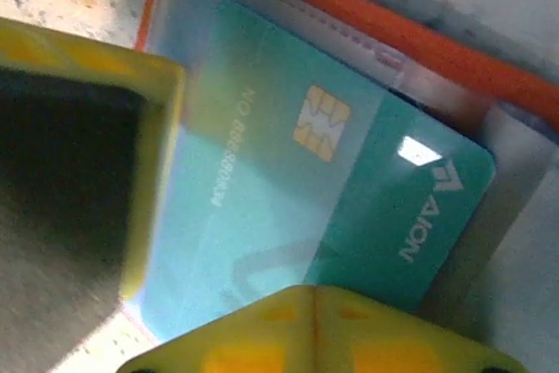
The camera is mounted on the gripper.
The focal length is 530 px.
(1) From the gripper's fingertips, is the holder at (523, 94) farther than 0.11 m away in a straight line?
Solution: no
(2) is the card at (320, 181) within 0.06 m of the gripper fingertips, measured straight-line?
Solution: yes
